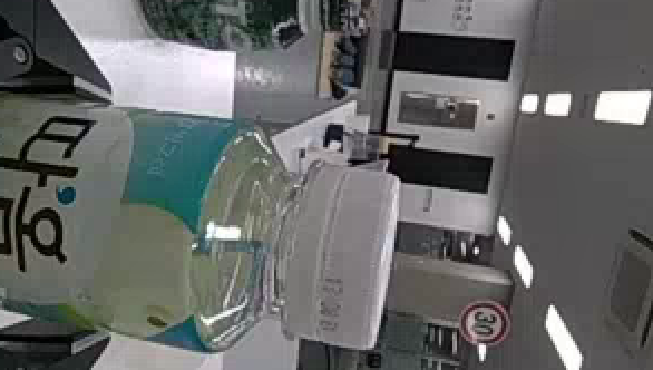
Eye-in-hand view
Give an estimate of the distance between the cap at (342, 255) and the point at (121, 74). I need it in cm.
About 24.9 cm.
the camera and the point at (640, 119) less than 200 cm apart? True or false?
False.
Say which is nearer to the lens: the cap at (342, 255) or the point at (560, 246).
The cap at (342, 255).
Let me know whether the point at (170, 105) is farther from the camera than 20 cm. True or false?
True.
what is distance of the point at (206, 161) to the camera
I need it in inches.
About 3.8 in.
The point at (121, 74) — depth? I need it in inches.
About 11.6 in.
